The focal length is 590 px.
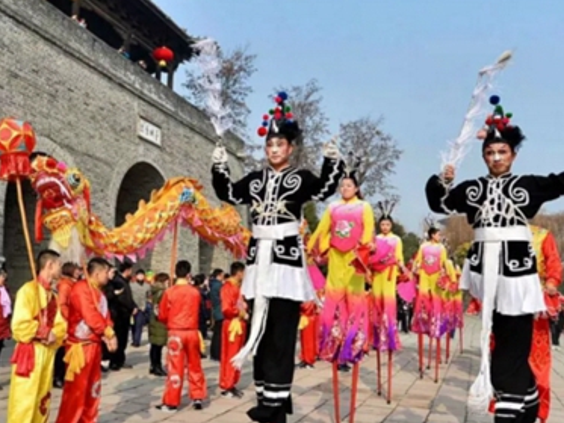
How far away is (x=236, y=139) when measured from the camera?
27896mm

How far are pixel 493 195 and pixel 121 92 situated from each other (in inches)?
667

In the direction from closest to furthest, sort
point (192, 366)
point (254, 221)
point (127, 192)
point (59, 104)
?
point (254, 221), point (192, 366), point (59, 104), point (127, 192)

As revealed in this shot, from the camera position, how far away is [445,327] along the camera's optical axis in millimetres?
9690

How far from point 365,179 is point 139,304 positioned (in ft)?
51.3

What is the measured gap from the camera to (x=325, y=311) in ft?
18.0

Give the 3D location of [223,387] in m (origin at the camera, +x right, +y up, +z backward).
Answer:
(-0.74, -2.20, -7.31)

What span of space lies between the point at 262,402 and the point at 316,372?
592 cm

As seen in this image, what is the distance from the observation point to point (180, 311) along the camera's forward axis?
6.67 meters

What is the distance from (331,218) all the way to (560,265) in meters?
2.09

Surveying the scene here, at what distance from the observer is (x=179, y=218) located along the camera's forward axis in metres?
7.46

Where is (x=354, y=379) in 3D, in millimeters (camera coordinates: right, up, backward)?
(675, -1566, -5384)

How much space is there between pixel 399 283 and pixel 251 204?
4.38 meters

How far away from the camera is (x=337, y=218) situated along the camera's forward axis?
5.71 metres

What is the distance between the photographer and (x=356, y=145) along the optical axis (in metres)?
31.1

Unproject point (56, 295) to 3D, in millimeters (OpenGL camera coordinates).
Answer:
(-1741, -651, -4593)

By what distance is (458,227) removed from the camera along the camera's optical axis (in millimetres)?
45307

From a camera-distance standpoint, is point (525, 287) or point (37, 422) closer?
point (525, 287)

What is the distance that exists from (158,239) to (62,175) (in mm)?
1815

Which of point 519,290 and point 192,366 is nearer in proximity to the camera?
point 519,290

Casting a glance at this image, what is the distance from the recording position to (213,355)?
34.7 ft

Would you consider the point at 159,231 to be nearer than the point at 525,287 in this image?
No

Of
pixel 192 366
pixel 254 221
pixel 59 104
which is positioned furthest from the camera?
pixel 59 104
